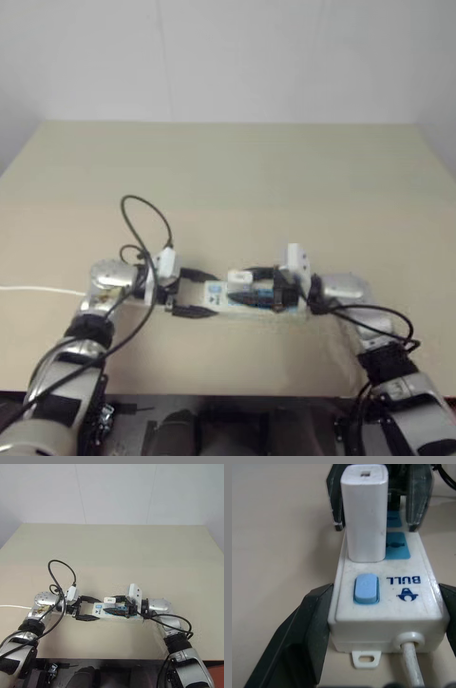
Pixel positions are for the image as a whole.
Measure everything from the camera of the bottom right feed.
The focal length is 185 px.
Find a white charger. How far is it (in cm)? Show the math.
Pixel: (363, 516)
Edge pixels: (344, 513), (386, 513)
Apparent size = 386 - 344 = 42 px
True size ~ 2.1 cm
Distance from the camera = focal length * true size / apparent size = 185 * 2.1 / 42 = 9.2 cm
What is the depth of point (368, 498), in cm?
8.3
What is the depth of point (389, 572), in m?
0.107
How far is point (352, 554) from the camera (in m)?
0.111
